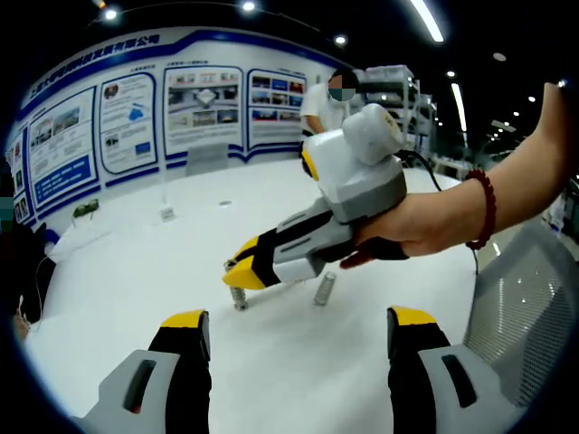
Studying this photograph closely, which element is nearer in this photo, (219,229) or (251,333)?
(251,333)

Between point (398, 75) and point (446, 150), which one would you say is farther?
point (446, 150)

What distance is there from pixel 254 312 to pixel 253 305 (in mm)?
11

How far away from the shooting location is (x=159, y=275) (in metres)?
0.245

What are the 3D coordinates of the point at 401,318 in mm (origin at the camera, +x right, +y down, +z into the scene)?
(58, 53, 83)

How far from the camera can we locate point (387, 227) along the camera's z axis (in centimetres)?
13.1

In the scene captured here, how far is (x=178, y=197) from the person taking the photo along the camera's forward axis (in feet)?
1.967

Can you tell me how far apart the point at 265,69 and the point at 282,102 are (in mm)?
563

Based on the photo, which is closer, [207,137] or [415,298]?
[415,298]

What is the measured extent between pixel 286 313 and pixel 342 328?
0.067m

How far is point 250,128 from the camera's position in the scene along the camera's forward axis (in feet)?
7.161

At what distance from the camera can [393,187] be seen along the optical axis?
0.120 m

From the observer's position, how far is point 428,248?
0.132 metres

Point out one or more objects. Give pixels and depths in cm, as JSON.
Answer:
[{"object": "upright metal pin", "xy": [237, 299], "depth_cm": 19.9}]

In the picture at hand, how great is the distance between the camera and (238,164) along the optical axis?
2.284 m

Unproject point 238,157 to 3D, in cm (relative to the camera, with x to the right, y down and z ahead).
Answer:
(-70.6, -80.8, 225.1)

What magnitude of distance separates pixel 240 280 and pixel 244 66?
101.83 inches

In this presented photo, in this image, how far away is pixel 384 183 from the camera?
117 millimetres
